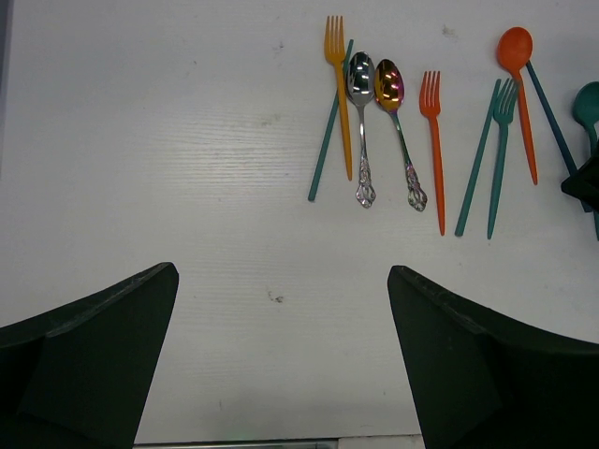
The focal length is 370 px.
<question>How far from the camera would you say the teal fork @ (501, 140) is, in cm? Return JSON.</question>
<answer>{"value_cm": 40.0}</answer>
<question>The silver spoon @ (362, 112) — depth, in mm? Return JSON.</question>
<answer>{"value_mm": 394}</answer>
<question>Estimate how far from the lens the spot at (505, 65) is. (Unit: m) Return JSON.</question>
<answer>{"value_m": 0.404}</answer>
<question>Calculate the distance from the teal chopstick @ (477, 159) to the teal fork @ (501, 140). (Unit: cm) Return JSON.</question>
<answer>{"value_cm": 3.5}</answer>
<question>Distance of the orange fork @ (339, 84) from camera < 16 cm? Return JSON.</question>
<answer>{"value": false}</answer>
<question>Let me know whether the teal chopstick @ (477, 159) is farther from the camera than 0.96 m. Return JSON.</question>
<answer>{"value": false}</answer>
